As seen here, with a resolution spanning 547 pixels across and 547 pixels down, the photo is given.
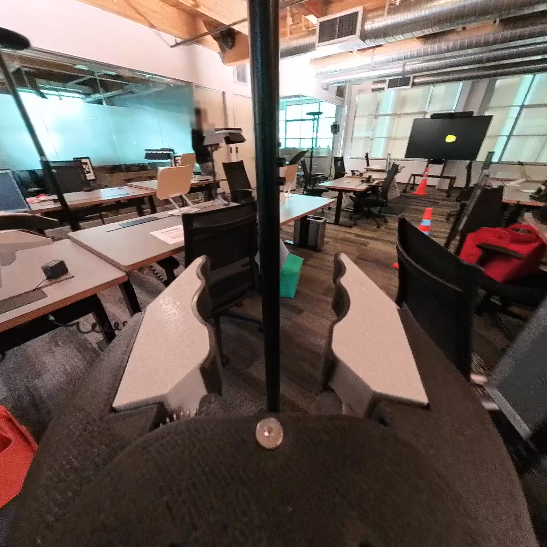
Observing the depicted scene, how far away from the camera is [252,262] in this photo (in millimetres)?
1522

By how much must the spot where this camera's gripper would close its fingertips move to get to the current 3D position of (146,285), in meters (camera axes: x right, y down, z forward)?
(-1.311, 0.133, 2.225)

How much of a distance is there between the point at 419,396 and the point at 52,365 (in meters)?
2.167

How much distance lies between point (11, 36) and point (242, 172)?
6.799ft

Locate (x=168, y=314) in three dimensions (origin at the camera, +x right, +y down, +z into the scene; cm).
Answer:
(-4.0, 1.6, 8.8)

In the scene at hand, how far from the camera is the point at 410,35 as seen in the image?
327.4 centimetres

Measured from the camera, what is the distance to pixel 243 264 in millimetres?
1503

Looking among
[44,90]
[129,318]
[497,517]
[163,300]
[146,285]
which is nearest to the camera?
[497,517]

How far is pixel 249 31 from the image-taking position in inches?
14.42

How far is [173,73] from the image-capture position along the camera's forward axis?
4.617 m

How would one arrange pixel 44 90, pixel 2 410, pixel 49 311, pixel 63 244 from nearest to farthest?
pixel 49 311
pixel 2 410
pixel 63 244
pixel 44 90

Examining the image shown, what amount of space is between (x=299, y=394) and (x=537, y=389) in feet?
3.785

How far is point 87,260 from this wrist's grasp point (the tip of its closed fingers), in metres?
1.387

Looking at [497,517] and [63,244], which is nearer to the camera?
[497,517]

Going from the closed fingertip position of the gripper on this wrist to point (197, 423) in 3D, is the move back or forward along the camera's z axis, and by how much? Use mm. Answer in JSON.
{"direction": "back", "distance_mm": 101}

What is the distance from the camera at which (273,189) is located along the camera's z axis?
1.567 feet

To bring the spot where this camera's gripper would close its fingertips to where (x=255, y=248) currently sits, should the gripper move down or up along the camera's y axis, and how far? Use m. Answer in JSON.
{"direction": "up", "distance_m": 0.159}

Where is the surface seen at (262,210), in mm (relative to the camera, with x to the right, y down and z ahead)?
(-23, -135, 493)

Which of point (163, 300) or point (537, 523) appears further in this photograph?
point (537, 523)

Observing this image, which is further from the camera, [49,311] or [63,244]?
[63,244]

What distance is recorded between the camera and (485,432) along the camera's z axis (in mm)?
54

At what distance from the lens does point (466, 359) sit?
0.601 m

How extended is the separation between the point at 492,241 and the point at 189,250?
74.40 inches

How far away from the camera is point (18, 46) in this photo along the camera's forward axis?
1.637 meters

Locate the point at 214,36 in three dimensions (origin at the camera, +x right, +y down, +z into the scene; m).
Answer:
(-1.263, -5.090, 4.925)

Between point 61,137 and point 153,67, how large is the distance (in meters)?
2.138

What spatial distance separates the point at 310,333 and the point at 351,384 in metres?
1.778
